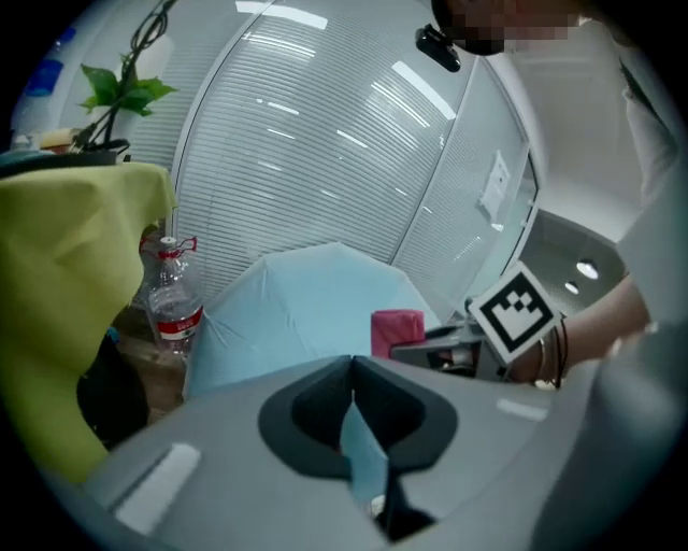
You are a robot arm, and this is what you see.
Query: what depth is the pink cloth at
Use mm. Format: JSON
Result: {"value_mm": 207}
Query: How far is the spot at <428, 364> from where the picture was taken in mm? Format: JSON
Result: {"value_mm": 166}
